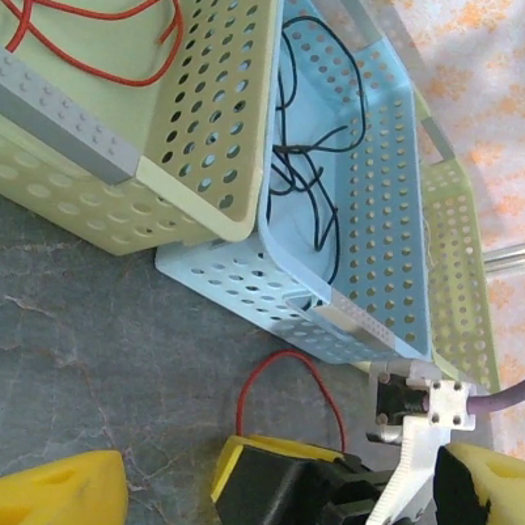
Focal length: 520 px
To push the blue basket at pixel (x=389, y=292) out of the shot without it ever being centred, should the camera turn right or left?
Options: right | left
left
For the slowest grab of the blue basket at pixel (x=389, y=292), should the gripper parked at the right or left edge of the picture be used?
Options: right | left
left
